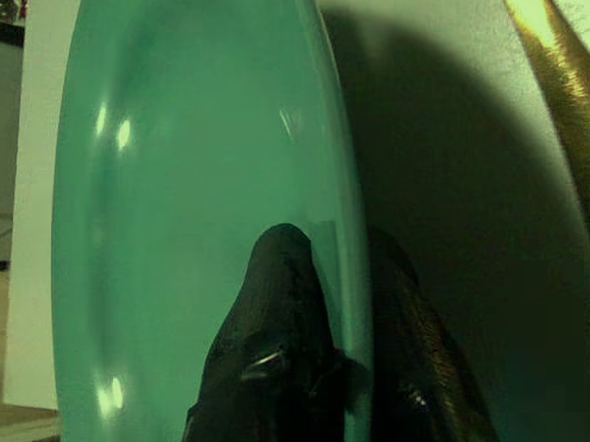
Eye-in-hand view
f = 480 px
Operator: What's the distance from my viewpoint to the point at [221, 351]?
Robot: about 0.07 meters
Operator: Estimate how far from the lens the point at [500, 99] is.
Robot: about 0.10 meters
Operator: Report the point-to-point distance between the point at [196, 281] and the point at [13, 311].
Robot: about 0.41 meters
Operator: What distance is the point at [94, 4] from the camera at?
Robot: about 0.17 meters
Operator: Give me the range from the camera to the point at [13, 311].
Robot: about 0.47 meters
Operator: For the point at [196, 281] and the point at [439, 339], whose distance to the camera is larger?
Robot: the point at [196, 281]
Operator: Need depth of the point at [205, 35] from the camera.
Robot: about 0.13 meters
